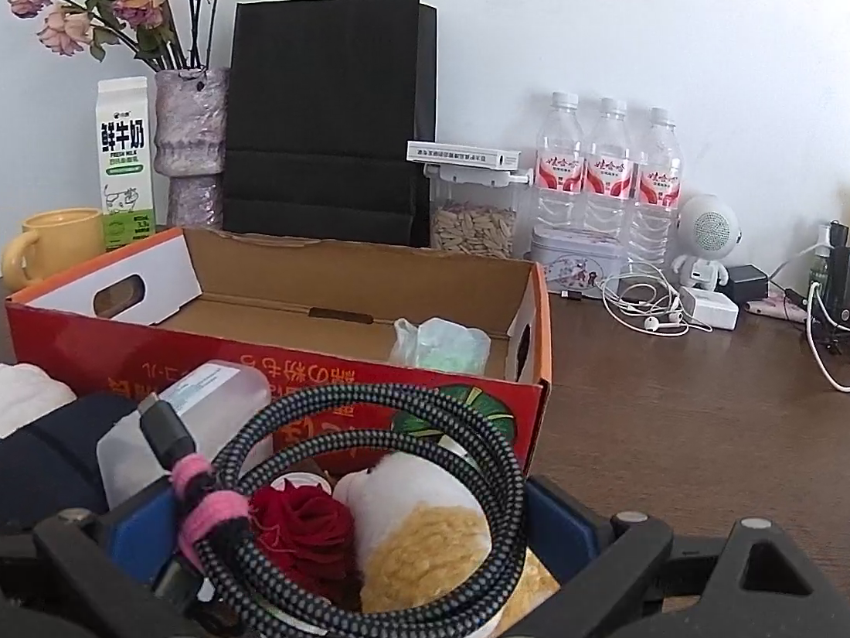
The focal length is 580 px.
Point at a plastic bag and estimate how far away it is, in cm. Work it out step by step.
Location: (445, 346)
Edges: (395, 338), (488, 351)
Apparent size = √((488 - 395)² + (351 - 338)²) = 94 px
True size ≈ 5.5 cm
Depth = focal length · true size / apparent size = 580 · 5.5 / 94 = 33.9 cm
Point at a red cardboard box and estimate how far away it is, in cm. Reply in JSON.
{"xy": [312, 308], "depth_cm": 51.5}
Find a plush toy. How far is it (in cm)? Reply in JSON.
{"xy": [419, 527], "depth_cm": 18.3}
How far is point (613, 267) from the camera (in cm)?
58.7
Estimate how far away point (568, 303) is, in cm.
58.3
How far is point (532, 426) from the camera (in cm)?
25.6
